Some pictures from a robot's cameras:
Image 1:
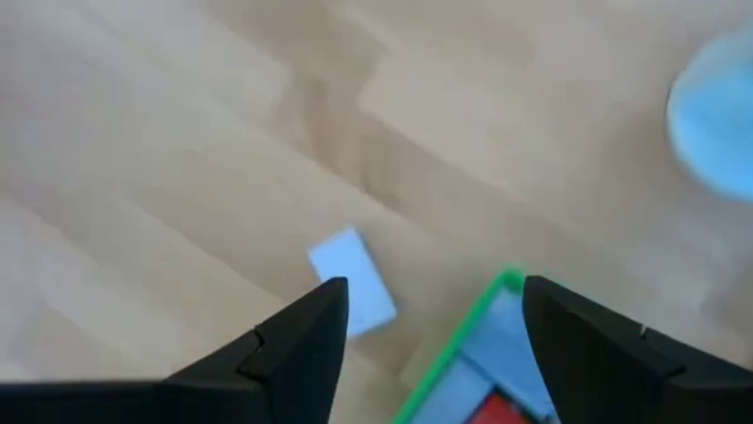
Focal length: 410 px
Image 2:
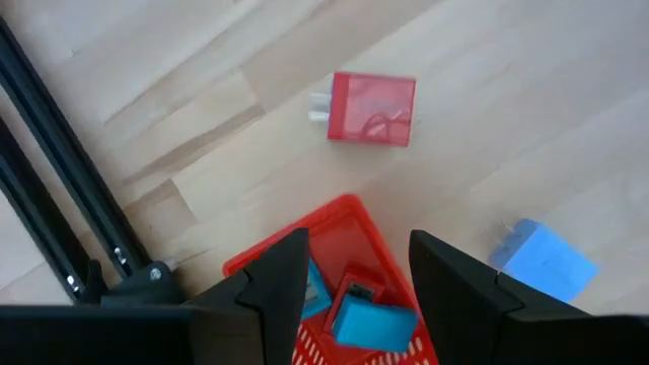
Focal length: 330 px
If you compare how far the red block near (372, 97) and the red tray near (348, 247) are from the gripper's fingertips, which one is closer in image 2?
red block
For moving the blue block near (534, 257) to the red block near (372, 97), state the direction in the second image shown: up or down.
up
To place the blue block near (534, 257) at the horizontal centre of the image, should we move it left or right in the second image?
left
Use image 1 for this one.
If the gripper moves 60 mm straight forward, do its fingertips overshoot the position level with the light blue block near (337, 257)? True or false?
false
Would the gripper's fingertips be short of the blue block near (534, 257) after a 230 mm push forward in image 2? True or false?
false
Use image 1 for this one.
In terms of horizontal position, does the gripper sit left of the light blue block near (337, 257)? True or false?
false
